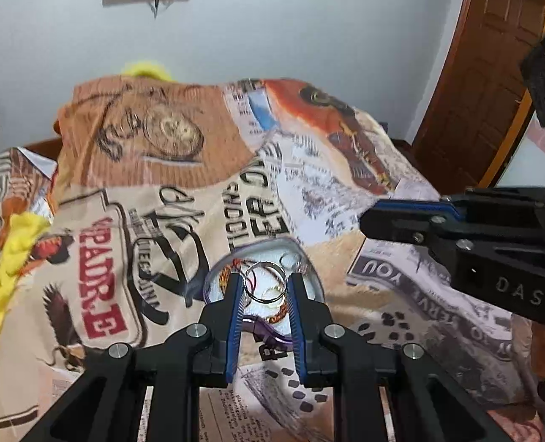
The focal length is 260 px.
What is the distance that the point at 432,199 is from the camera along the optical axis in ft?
1.242

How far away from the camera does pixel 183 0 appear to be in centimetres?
79.6

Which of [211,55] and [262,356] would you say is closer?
[262,356]

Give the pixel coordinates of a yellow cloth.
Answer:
(9, 270)

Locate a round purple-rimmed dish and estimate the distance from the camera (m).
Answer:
(311, 276), 0.222 m

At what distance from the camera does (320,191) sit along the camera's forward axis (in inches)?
13.58

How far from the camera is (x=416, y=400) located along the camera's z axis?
0.046m

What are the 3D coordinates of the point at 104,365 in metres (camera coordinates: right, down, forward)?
(-0.049, 0.043, 0.055)

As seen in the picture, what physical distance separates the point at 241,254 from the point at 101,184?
0.931ft

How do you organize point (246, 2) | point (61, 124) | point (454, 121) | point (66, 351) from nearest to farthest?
point (66, 351), point (61, 124), point (246, 2), point (454, 121)

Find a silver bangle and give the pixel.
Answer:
[265,265]

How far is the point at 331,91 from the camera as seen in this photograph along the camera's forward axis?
145.8cm

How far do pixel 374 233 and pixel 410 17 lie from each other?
6.321 feet

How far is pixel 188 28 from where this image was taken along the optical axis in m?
0.912

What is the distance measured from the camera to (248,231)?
279 millimetres

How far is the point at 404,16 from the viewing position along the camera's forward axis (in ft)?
3.759

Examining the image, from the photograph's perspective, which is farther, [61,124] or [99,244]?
[61,124]

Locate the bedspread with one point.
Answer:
(165, 206)

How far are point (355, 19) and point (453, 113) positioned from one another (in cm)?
103.3

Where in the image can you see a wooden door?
(490, 84)

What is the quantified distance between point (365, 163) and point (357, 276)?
1.057 ft

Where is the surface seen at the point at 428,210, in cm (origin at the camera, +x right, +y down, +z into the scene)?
(8.3, -0.5, 12.1)
